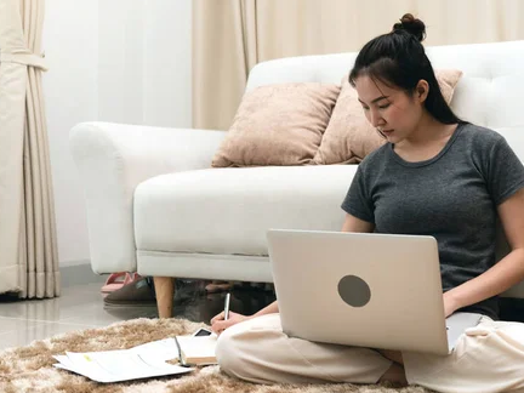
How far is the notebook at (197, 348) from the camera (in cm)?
162.9
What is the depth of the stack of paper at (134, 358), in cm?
156.8
